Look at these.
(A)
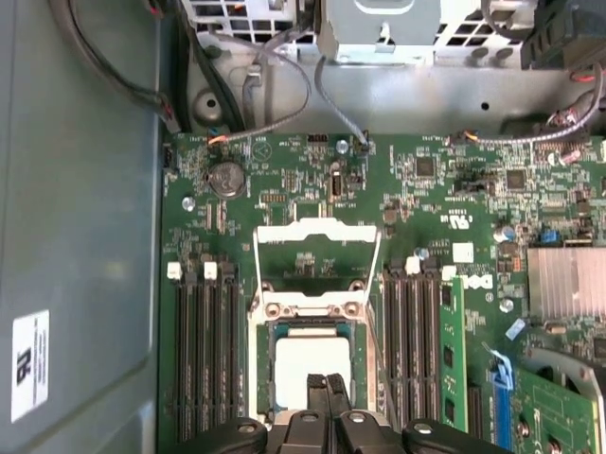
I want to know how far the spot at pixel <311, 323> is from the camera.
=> 22.0 centimeters
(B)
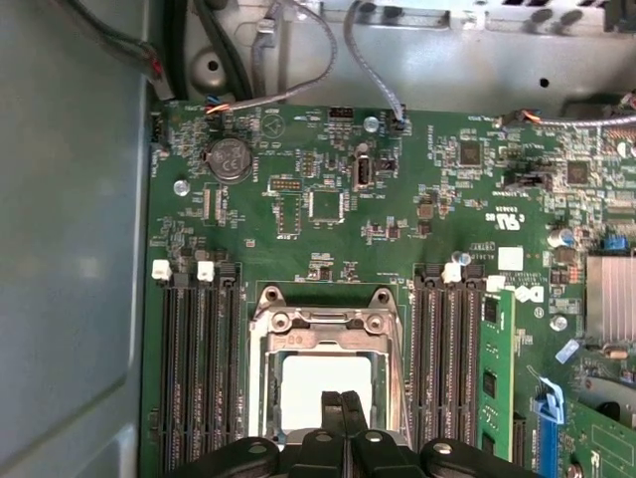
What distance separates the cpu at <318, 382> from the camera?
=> 18.9 centimeters
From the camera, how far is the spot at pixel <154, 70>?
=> 17.1 centimeters
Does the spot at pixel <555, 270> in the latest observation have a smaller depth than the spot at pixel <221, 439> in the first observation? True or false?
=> false
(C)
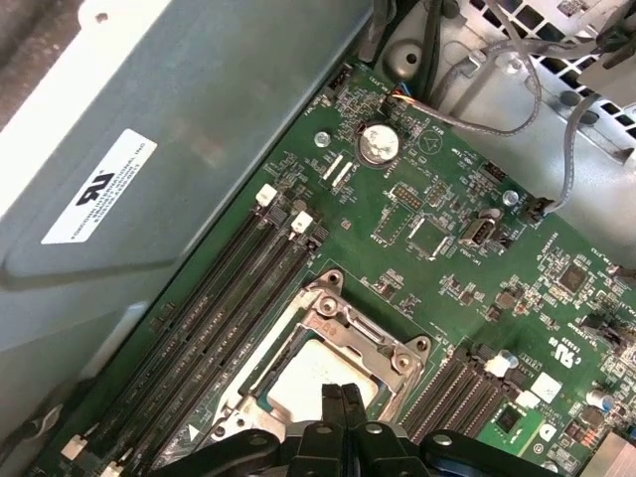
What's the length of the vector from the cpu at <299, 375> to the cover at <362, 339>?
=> 3.5 centimeters
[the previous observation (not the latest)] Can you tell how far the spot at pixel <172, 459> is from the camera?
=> 19.2 centimeters
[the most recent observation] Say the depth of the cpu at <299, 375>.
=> 18.8 centimeters
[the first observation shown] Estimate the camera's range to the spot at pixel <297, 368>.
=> 21.5 centimeters
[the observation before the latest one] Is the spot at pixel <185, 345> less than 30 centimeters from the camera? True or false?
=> true
